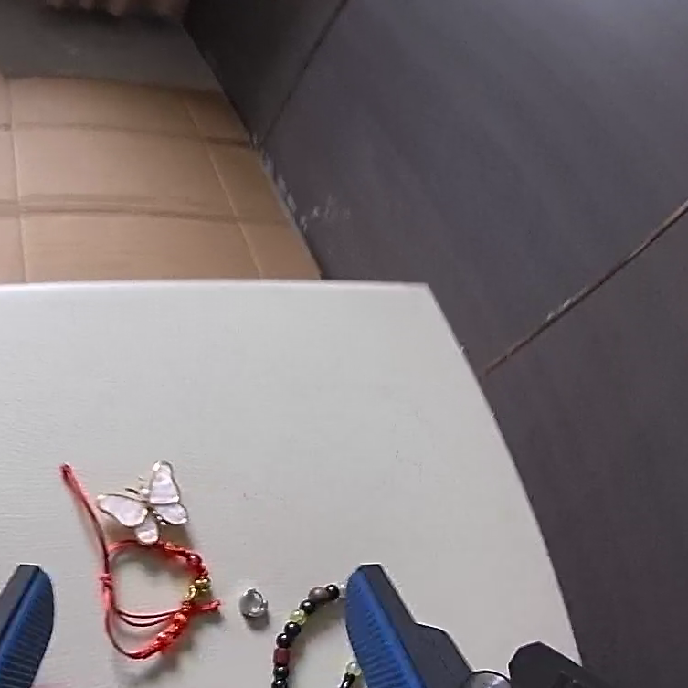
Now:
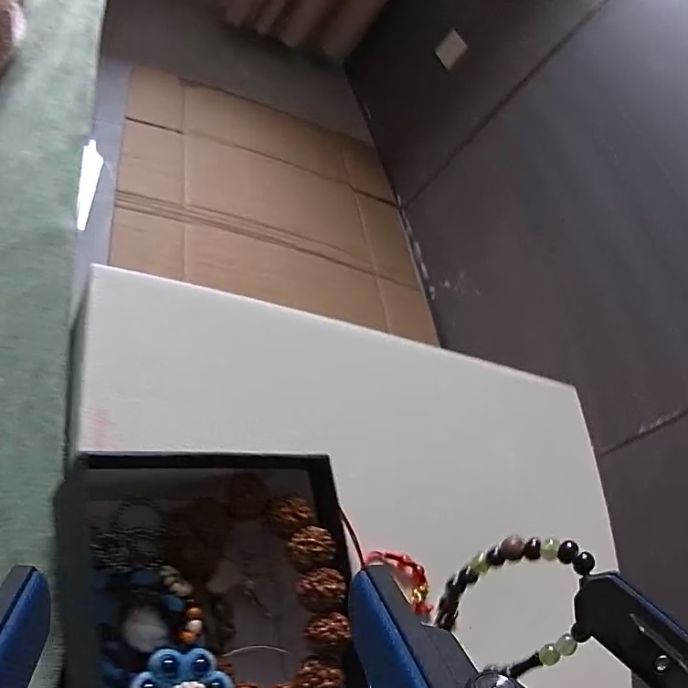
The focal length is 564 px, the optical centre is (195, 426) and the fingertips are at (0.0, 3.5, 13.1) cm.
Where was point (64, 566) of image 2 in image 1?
out of view
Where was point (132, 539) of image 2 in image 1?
out of view
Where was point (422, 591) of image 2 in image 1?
[202, 588]
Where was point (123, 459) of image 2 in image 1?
out of view
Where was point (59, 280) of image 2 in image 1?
out of view
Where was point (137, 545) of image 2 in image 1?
out of view
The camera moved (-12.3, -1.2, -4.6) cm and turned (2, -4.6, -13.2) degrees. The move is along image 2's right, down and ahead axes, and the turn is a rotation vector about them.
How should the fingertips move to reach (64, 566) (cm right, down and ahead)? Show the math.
Match in image 1: out of view, so can't triangulate
Estimated depth ≈ 20.4 cm
Right of the camera ≈ -4.9 cm
Down from the camera ≈ 5.3 cm
Offset = (right, down, depth) - fingertips = (-4.9, 5.3, 20.4) - (0.0, 3.5, 13.1) = (-4.9, 1.8, 7.3) cm
Would the fingertips close on that exact spot? no
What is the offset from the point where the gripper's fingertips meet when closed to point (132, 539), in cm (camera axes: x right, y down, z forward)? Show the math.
Match in image 1: out of view, so can't triangulate
Estimated depth ≈ 21.7 cm
Right of the camera = (x - centre x) × depth / focal length = (132 - 195) × 21.7 / 564 = -2.4 cm
Down from the camera = (y - centre y) × depth / focal length = (539 - 426) × 21.7 / 564 = 4.3 cm
Offset = (right, down, depth) - fingertips = (-2.4, 4.3, 21.7) - (0.0, 3.5, 13.1) = (-2.4, 0.8, 8.6) cm
Would the fingertips close on that exact spot? no
